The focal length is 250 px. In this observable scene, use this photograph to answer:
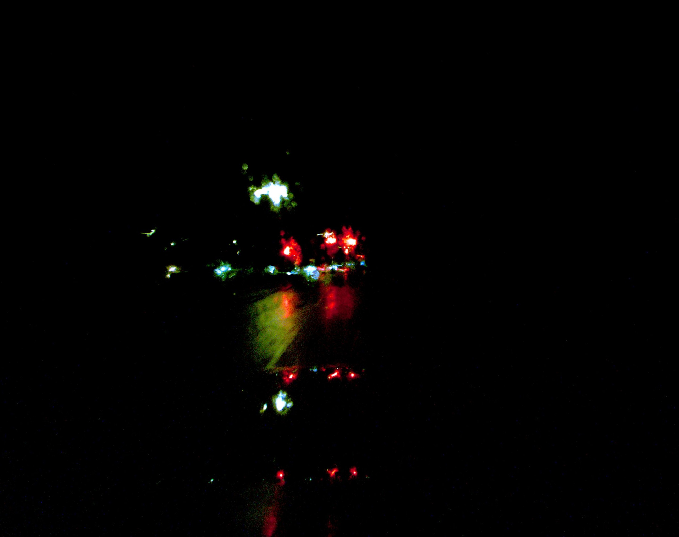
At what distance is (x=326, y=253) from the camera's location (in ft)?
185

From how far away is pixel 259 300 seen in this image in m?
11.4

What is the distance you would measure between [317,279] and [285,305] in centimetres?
4645

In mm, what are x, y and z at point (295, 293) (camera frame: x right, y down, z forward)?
(-2778, 1494, 14509)

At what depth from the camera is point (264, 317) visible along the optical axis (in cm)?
759

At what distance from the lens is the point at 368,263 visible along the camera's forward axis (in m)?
46.5

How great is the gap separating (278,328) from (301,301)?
4801 mm

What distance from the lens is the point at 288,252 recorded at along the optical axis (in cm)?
3470

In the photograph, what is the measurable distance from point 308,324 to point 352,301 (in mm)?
4632

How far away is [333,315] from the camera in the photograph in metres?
7.92

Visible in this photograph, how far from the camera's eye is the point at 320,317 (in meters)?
7.66

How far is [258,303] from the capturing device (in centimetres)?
1051

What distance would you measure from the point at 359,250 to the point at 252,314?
39.2 metres

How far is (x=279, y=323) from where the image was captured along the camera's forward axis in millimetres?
6801

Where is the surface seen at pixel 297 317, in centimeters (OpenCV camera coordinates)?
(-139, 148, 754)

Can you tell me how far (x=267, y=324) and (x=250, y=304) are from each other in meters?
4.08

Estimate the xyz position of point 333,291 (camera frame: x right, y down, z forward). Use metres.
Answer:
(-0.66, 1.50, 15.74)
